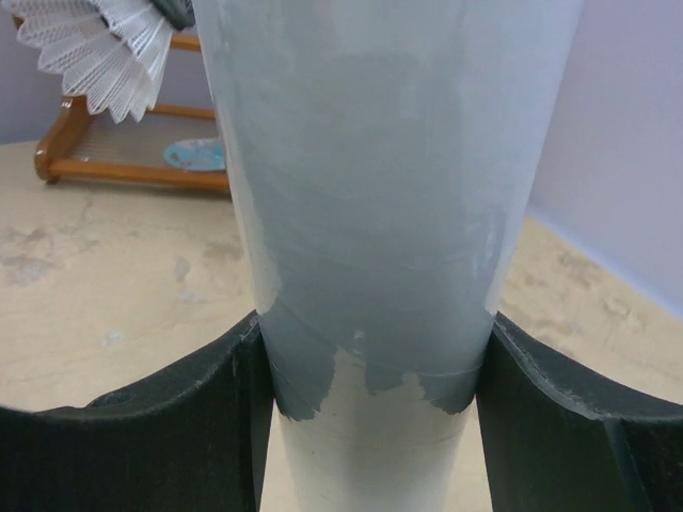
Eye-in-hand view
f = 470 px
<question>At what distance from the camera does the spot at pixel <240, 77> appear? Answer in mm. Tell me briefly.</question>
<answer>Looking through the camera, the spot at pixel <240, 77> is about 70 millimeters away.</answer>
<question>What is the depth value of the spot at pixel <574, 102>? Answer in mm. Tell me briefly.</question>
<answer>In camera coordinates, the spot at pixel <574, 102> has a depth of 549 millimeters.</answer>
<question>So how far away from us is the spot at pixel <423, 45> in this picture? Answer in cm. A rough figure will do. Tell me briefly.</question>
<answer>In camera coordinates, the spot at pixel <423, 45> has a depth of 6 centimeters.</answer>
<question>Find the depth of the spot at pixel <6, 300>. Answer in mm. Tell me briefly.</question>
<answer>The spot at pixel <6, 300> has a depth from the camera of 400 millimeters.</answer>
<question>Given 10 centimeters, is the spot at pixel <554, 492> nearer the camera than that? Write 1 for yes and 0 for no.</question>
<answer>1</answer>
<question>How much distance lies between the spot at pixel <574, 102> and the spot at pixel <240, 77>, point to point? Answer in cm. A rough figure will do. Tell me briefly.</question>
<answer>Going straight from the spot at pixel <574, 102> to the spot at pixel <240, 77> covers 59 centimeters.</answer>
